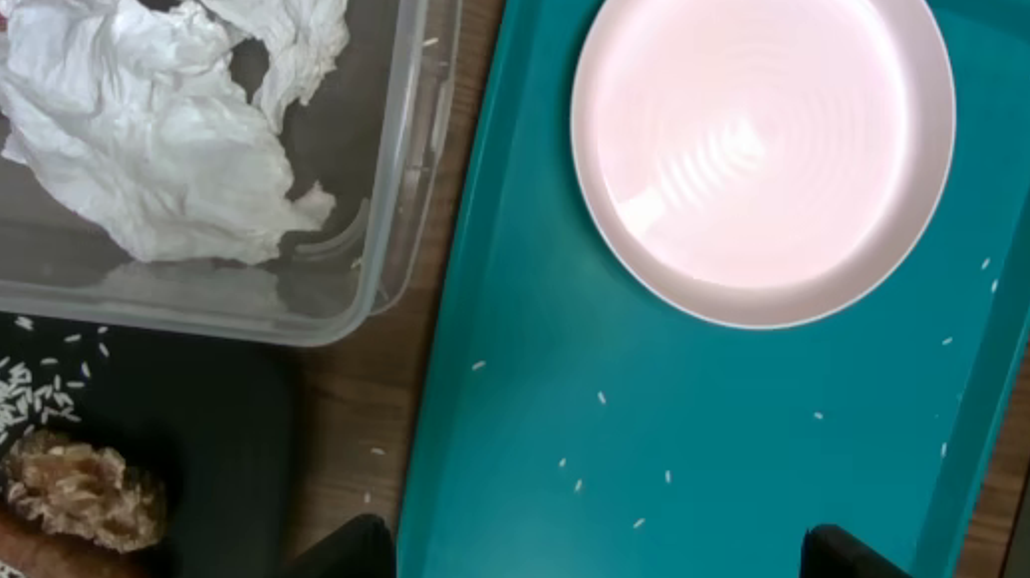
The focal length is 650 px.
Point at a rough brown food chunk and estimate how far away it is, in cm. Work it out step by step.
Location: (90, 497)
Opposite edges: (6, 468), (166, 517)
Apparent size = sqrt((166 - 6)^2 + (517 - 468)^2) = 167 px
Physical size: about 6.7 cm
Depth = focal length * physical size / apparent size = 650 * 6.7 / 167 = 26.1 cm
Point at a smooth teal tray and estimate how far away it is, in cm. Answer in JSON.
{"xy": [532, 571], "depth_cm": 33.3}
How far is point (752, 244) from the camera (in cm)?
32.0
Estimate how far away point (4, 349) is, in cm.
27.6
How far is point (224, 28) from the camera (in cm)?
25.3
